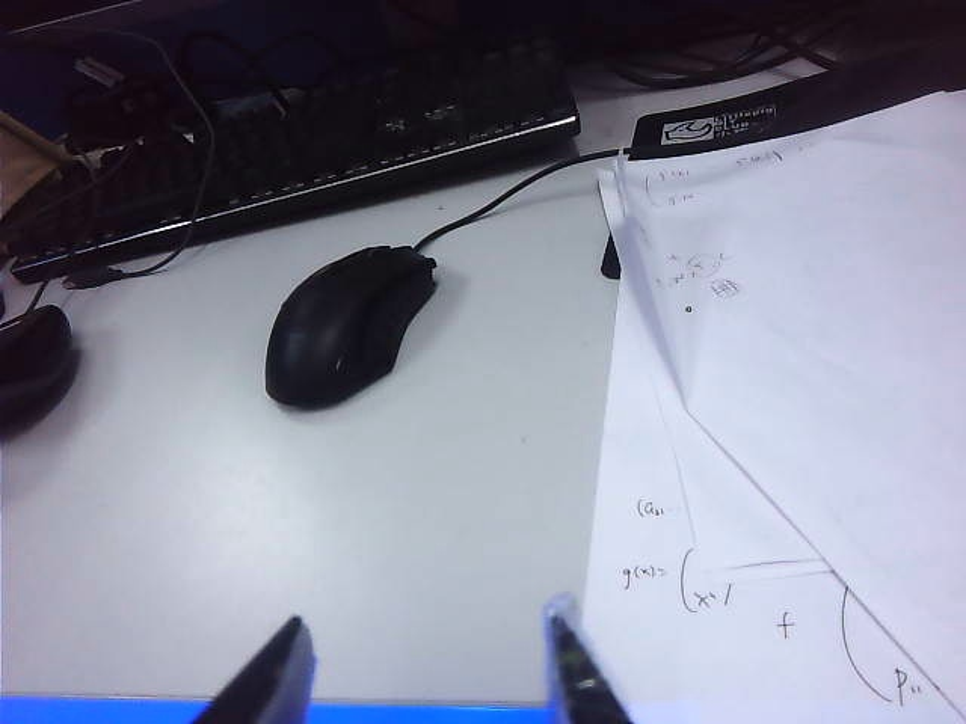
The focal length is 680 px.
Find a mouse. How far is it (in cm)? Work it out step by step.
Position in the image: (340, 325)
Edge pixels: (290, 295), (397, 352)
Size in the image = sqrt((397 - 290)^2 + (352 - 295)^2) = 121 px
Real size: about 6.3 cm
Distance from the camera = focal length * real size / size in the image = 680 * 6.3 / 121 = 35.4 cm
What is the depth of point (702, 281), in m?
0.340
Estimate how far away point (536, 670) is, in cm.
21.2
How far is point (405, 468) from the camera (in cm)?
29.0
